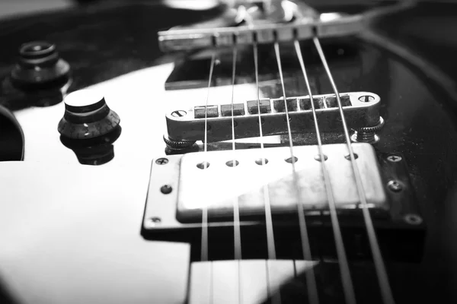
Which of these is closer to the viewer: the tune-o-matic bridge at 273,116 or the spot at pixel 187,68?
The tune-o-matic bridge at 273,116

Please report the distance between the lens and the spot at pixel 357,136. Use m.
0.297m

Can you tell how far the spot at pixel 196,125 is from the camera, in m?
0.294m

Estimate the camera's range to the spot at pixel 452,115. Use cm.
31.2cm

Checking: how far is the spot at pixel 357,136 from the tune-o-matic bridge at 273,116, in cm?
3.5cm

